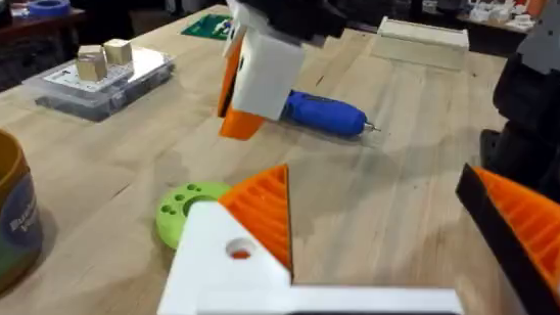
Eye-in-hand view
I want to know how far the spot at pixel (223, 250) is from the camera. In m, please. Answer: The camera is 0.11 m from the spot at pixel (223, 250).
between the spot at pixel (74, 191) and the spot at pixel (331, 89) which is further from camera Answer: The spot at pixel (331, 89) is the farther one.
Which is at less depth: the spot at pixel (308, 68) or the spot at pixel (91, 104)? Answer: The spot at pixel (91, 104) is closer.
So how far is the spot at pixel (104, 217) from the spot at pixel (91, 104)? In m, please. Answer: Approximately 0.19 m.
Depth reading at the spot at pixel (104, 217)? In m, please. Answer: Estimated at 0.38 m.
